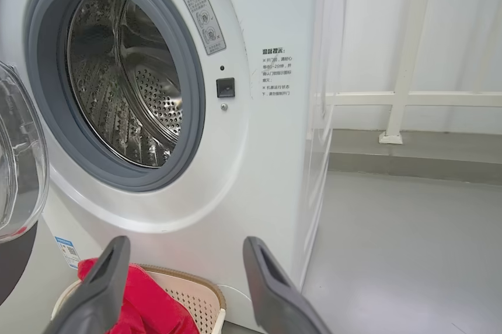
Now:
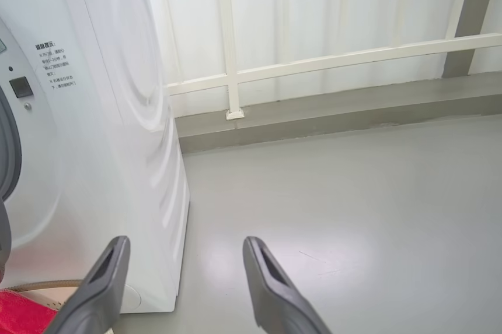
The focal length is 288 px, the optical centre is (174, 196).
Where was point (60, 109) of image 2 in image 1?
[261, 117]
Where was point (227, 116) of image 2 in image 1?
[381, 138]
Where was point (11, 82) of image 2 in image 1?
[218, 81]
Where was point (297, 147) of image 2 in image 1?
[465, 194]
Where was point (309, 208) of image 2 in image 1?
[472, 275]
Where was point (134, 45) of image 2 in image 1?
[332, 55]
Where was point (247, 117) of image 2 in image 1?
[405, 144]
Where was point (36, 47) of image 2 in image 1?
[263, 51]
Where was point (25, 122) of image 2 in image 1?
[214, 121]
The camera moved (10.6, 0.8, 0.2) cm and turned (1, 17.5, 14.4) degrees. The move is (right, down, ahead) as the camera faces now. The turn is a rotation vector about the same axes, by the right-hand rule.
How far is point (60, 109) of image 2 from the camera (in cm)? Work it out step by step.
In image 1: (261, 117)
Lens distortion: small
With the camera's turn undone = (261, 117) rotated by (-1, -17.5, -14.4) degrees = (151, 117)
Shift in x = 151 - 60 = 91 px
Pixels from centre = 151 - 174 = -23 px
Depth = (focal length × move right - pixels from centre × move ahead) / shift = (288 × 10.6 - (-23) × 0.2) / 91 = (3052.8 - (-4.6)) / 91 = 3057.4 / 91 = 33.6 cm
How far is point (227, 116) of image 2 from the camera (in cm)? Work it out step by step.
In image 1: (381, 138)
Lens distortion: small
With the camera's turn undone = (381, 138) rotated by (-1, -17.5, -14.4) degrees = (253, 118)
Shift in x = 253 - 227 = 26 px
Pixels from centre = 253 - 174 = 79 px
Depth = (focal length × move right - pixels from centre × move ahead) / shift = (288 × 10.6 - 79 × 0.2) / 26 = (3052.8 - 15.8) / 26 = 3037 / 26 = 116.8 cm
